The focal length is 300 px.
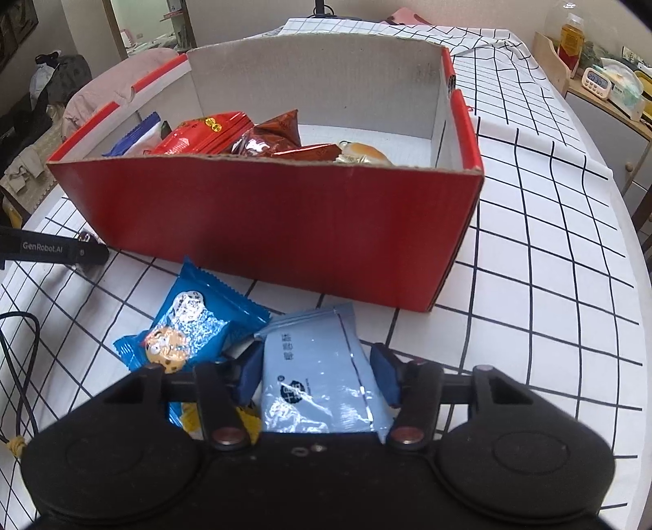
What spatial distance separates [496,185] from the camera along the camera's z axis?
0.240 m

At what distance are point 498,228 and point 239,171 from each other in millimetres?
202

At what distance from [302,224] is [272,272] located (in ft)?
0.198

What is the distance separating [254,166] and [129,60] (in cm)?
116.2

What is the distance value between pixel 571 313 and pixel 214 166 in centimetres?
24.3

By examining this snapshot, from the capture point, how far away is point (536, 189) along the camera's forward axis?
0.236 metres

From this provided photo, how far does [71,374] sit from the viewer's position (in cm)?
16.7

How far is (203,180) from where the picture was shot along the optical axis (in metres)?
0.119

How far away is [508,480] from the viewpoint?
0.123 ft

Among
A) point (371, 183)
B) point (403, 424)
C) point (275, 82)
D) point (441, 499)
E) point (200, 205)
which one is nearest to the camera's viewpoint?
point (441, 499)

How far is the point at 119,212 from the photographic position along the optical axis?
16.9 cm

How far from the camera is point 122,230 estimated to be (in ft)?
0.638

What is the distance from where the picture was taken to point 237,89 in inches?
11.22

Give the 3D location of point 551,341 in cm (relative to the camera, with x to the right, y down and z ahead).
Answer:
(15.5, 4.3, 15.8)

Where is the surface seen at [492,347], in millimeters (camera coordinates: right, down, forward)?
(106, 43, 162)

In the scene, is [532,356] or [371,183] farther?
[532,356]

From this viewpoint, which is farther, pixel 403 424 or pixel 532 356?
pixel 532 356

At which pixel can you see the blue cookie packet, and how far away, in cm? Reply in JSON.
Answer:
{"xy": [196, 322], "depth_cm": 15.6}

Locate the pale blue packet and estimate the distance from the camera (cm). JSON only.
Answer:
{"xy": [322, 375], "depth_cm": 12.0}

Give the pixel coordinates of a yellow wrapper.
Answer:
(245, 420)
